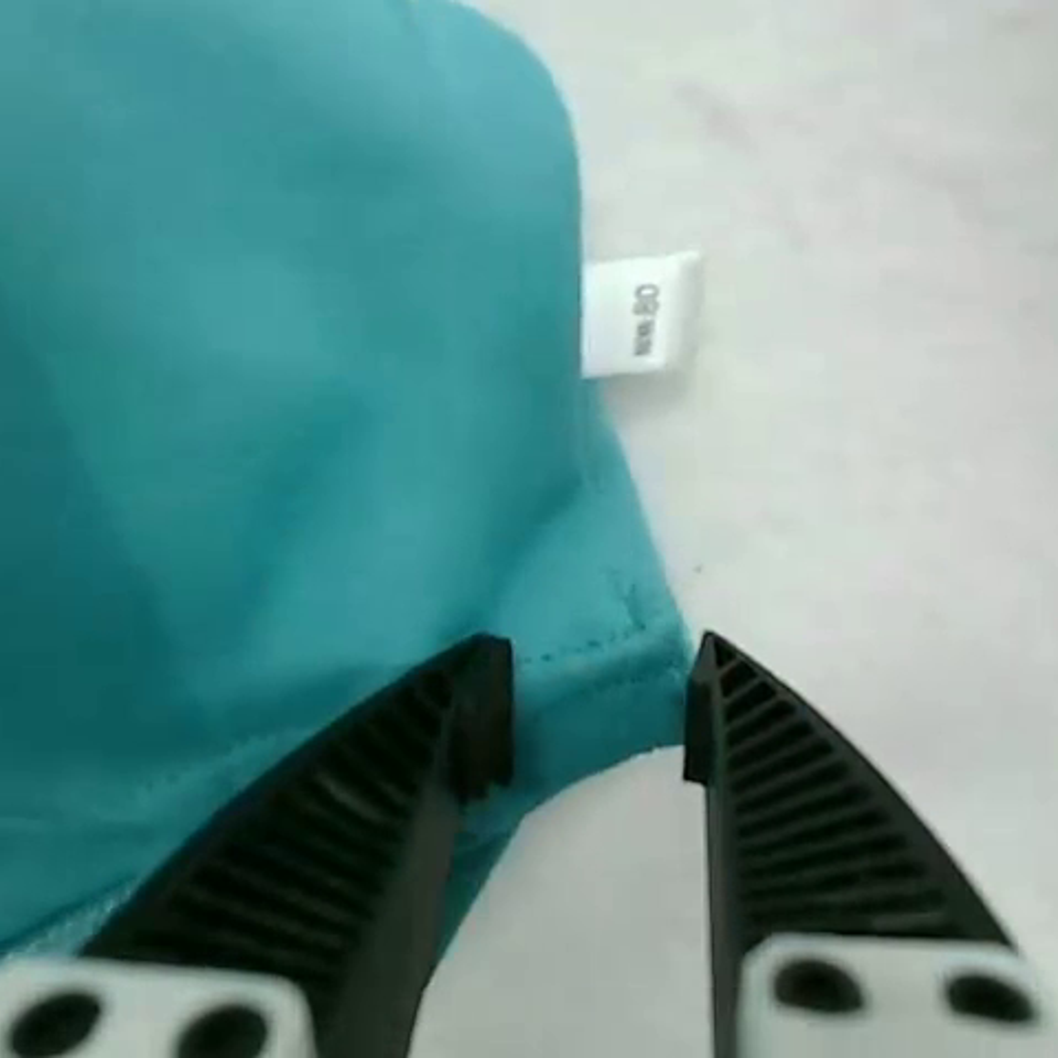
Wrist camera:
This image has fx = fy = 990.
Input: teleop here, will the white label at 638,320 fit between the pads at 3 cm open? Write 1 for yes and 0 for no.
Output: 1
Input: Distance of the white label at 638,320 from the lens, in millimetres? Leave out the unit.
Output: 125
